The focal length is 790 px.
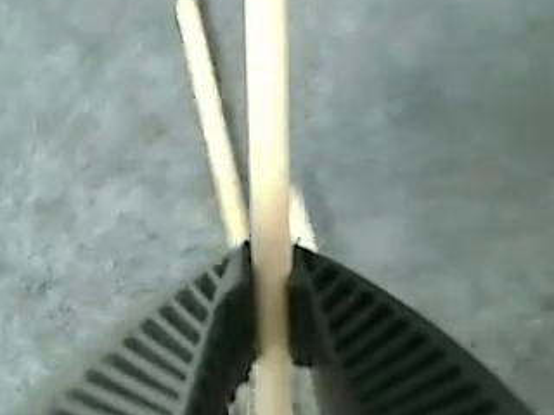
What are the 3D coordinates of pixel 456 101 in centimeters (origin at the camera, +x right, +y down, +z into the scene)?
(4.5, -2.7, 19.6)

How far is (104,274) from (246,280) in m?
0.096

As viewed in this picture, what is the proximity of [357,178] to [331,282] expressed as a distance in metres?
0.089

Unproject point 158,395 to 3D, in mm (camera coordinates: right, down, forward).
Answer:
(-14, 21, 95)

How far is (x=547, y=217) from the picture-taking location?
0.208m

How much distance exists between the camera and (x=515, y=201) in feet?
0.675

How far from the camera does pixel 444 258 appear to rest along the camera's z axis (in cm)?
21.0

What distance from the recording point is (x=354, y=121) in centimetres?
19.7

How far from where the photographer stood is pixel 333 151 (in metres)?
0.200

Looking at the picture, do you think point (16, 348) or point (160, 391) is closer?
point (160, 391)

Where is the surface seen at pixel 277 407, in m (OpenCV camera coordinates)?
(0.000, 0.031, 0.128)

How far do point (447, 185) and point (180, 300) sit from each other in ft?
0.358

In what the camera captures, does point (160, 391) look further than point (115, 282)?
No

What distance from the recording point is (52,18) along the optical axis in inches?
7.28

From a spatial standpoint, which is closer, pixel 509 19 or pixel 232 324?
pixel 232 324

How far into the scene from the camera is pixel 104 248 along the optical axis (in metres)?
0.206

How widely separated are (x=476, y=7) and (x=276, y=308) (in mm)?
103

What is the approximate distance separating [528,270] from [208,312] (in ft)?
0.425

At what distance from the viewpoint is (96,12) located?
0.185 metres

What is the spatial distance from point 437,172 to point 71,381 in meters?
0.127

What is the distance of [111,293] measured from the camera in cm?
20.9
